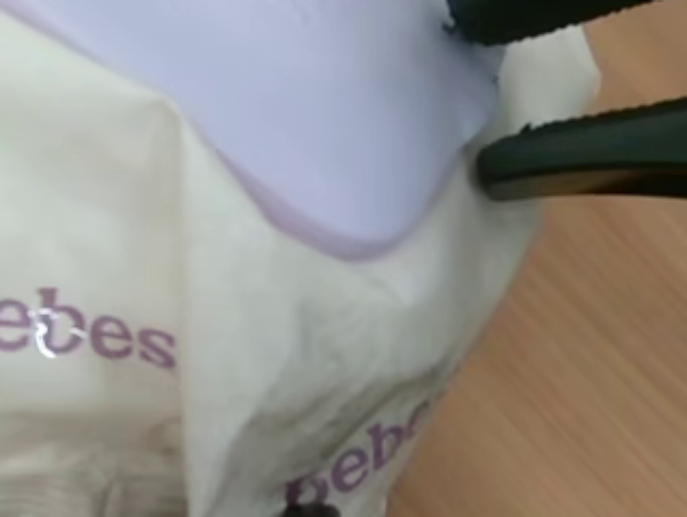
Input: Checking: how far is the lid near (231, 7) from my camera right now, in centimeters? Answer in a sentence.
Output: The lid near (231, 7) lies at roughly 13.5 centimeters from the camera.
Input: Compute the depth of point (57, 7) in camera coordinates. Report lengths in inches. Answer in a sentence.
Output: The distance between the lens and point (57, 7) is 4.8 inches.
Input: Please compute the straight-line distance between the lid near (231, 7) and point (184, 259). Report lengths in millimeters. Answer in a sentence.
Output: Taking depth into account, the lid near (231, 7) and point (184, 259) are 46 millimeters apart.
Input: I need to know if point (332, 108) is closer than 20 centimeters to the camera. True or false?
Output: True
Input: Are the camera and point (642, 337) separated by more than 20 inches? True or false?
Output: False
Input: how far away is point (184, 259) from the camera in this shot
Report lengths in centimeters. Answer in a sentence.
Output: From the lens, point (184, 259) is about 11.1 centimeters away.
